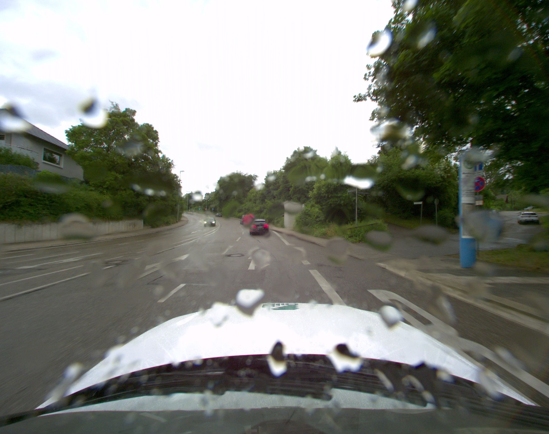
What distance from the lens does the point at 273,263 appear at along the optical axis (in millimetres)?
7724

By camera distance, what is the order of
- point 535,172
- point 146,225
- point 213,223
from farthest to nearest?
point 213,223 > point 146,225 > point 535,172

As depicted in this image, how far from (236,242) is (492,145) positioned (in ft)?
42.6

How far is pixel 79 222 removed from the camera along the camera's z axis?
18469mm

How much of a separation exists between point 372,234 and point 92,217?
23.1 m

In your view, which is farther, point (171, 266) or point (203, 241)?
point (203, 241)

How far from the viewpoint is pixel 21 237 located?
1466 cm

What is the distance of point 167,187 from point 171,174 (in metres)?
1.69

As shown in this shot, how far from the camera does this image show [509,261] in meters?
7.25

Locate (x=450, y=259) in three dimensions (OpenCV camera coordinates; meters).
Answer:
(6.43, 1.54, 8.00)

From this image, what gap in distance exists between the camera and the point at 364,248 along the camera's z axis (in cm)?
1131

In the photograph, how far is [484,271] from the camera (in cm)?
601

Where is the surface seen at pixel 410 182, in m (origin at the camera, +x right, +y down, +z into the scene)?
(12.70, -3.14, 20.50)

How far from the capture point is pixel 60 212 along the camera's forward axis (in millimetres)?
17002

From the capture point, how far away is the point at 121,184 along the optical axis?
24086 millimetres

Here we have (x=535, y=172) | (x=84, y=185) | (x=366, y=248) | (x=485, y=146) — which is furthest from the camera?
(x=84, y=185)

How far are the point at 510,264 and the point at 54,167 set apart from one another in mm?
37403

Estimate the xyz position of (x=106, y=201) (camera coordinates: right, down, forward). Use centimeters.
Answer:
(-1583, -150, 2120)

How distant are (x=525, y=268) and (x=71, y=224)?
86.4 ft

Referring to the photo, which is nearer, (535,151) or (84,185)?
(535,151)

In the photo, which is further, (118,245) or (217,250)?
(118,245)

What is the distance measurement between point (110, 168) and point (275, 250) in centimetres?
2199

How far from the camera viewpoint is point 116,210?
23.2 metres
